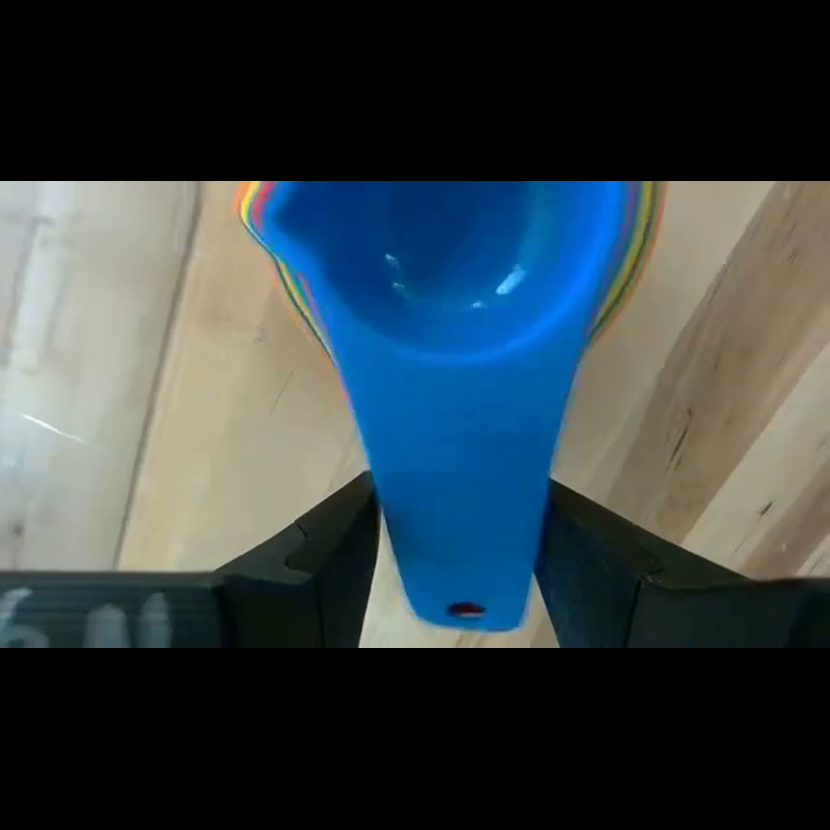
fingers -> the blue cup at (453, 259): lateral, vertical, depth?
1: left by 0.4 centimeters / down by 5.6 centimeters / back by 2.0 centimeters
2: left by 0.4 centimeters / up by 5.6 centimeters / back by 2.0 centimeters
2: left by 0.4 centimeters / up by 5.6 centimeters / back by 2.0 centimeters

